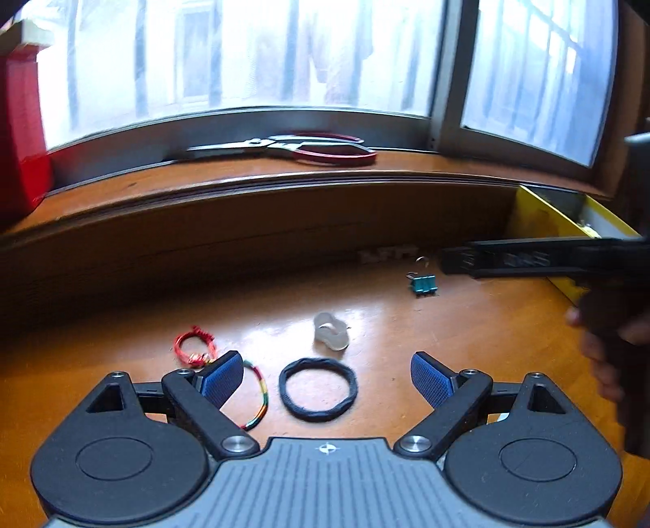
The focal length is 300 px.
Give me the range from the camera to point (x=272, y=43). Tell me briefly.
The distance from the camera to point (x=272, y=43) is 13.8 inches.

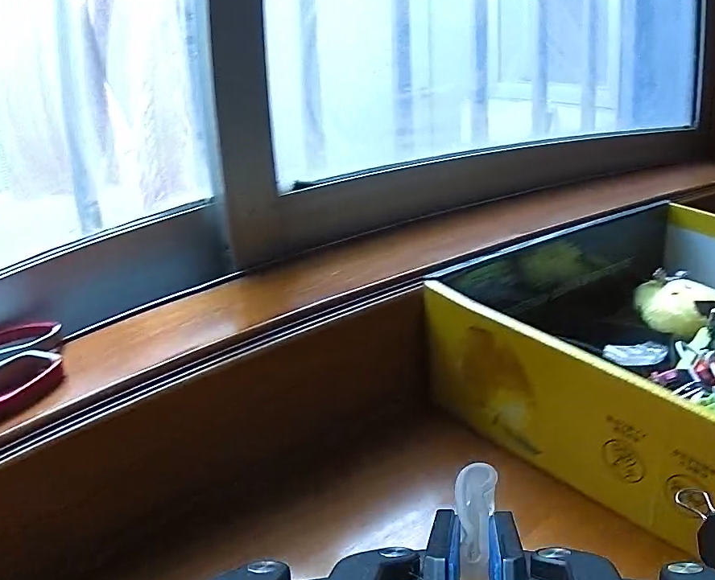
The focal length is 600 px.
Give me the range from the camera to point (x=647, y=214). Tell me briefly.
The distance from the camera to point (x=647, y=214) is 20.3 inches.

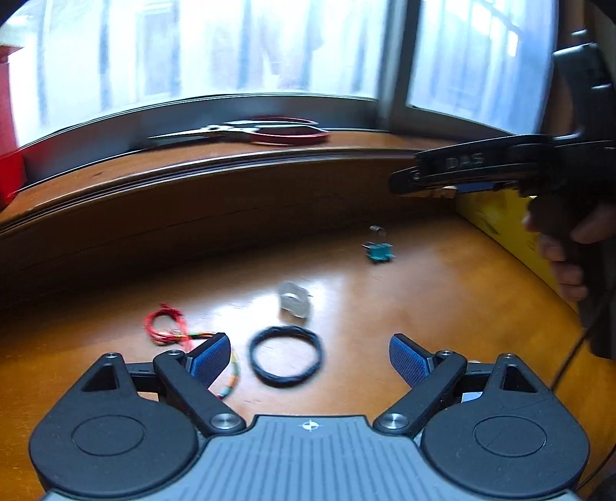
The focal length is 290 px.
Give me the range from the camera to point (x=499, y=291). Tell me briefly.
The distance from the camera to point (x=499, y=291) is 11.2 inches.

